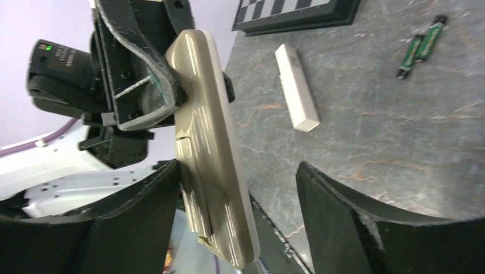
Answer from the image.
How far forward until the jaws are level with the battery at pixel [408, 62]? (Unit: m) Roughly is fine.
0.13 m
Should you shift left or right to be lined up with the battery at pixel [408, 62]?
right
